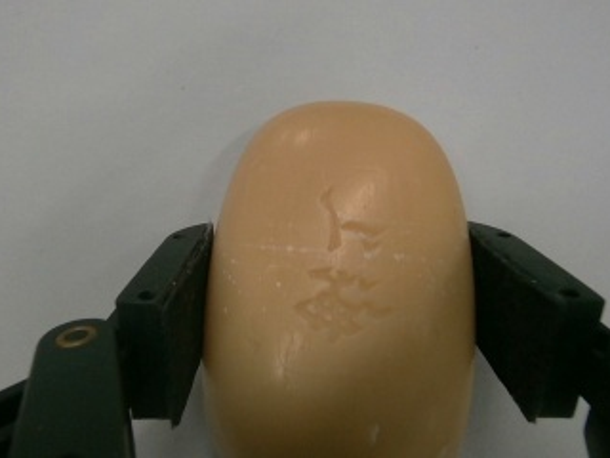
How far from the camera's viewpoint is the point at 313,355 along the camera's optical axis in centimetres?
7.1

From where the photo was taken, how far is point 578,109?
0.128 metres

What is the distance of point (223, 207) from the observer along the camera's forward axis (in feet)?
0.293

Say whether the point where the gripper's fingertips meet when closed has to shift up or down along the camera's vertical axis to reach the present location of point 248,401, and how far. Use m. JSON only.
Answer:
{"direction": "down", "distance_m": 0.023}

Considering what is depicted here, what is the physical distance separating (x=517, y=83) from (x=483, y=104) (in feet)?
0.047

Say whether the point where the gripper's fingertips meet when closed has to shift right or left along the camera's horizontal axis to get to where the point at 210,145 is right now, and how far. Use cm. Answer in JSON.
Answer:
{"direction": "left", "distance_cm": 3.4}

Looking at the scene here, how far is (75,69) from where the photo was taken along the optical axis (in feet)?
0.427

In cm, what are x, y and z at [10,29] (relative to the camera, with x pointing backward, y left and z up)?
(-13.5, 9.9, 6.7)

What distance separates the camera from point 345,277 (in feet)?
0.247

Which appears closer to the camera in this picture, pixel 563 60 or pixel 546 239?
pixel 546 239

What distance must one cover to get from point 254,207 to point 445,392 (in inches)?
1.96

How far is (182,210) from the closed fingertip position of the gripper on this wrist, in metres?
0.042

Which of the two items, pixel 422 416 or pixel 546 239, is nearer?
pixel 422 416

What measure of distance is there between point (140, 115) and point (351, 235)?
0.274 ft

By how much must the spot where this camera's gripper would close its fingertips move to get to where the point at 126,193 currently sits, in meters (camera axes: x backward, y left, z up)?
(-0.002, 0.057, 0.018)

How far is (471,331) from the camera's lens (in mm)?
83

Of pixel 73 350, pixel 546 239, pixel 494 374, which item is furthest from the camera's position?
pixel 546 239

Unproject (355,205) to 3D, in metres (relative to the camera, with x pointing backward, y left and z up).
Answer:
(-0.080, -0.010, 0.005)

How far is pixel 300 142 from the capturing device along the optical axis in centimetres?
8.9

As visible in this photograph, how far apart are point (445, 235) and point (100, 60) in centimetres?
12.0

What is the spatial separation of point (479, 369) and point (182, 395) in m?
0.061

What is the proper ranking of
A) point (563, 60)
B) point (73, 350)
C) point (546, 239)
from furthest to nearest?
point (563, 60)
point (546, 239)
point (73, 350)

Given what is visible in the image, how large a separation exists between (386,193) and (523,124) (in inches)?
2.78

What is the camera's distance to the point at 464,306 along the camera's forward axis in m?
0.082

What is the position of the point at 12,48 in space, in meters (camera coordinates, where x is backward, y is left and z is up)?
(-0.133, 0.097, 0.060)

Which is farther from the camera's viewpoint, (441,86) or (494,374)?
(441,86)

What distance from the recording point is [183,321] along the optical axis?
74mm
